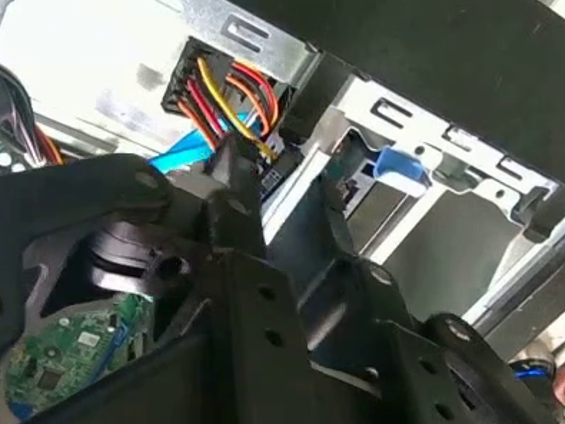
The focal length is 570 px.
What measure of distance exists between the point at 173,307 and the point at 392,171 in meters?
0.10

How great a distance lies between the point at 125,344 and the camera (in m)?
0.38

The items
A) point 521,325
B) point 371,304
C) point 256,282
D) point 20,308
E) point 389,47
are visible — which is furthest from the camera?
point 521,325

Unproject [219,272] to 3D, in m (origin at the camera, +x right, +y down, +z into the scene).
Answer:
(-0.011, 0.010, 0.094)

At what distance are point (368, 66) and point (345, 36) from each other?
10mm

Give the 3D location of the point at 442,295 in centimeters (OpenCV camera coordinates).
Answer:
(6.8, 3.6, 24.8)

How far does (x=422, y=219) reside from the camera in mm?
291

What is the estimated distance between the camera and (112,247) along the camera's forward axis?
100 mm

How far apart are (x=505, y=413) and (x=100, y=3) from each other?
0.27 m

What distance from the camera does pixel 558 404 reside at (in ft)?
1.56

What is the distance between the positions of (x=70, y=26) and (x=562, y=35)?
239mm

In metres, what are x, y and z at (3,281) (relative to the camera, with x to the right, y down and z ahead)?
(-0.036, 0.009, 0.070)

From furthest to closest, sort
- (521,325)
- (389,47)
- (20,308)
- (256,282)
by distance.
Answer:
(521,325)
(389,47)
(256,282)
(20,308)

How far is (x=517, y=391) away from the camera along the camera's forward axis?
0.11 meters

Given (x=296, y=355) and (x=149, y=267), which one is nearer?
(x=296, y=355)

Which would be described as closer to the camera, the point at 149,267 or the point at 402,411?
the point at 402,411

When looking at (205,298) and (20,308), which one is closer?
(20,308)

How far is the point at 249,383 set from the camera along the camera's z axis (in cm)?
7.1

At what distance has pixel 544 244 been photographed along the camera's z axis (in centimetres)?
20.0

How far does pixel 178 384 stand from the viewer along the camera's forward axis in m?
0.07

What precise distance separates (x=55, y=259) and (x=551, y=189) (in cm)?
15.8

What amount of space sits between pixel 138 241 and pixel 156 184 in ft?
0.04

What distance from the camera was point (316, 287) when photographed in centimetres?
13.2
